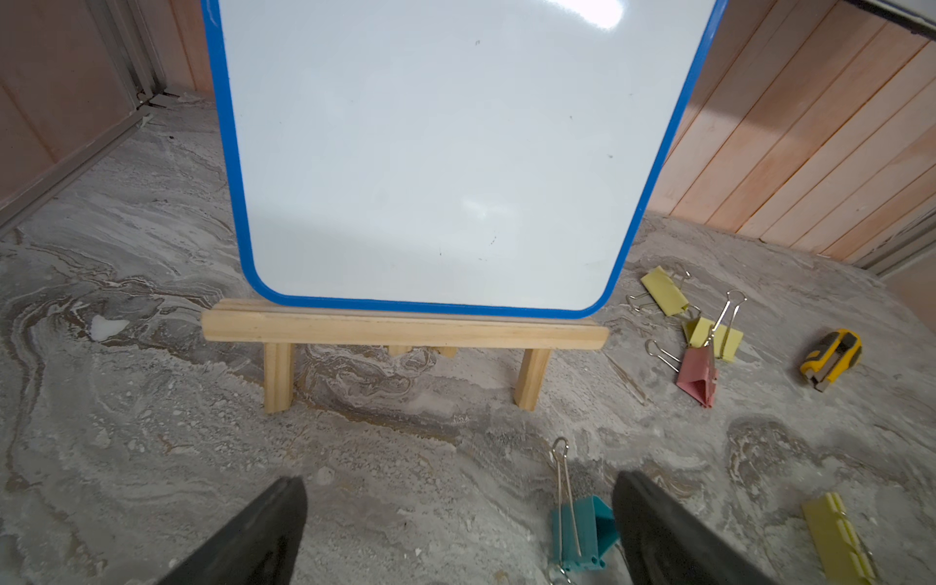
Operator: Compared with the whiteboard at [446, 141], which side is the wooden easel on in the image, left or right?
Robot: left
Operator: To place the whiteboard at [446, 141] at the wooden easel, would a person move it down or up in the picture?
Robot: down
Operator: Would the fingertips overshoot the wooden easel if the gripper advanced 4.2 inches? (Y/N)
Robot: Y
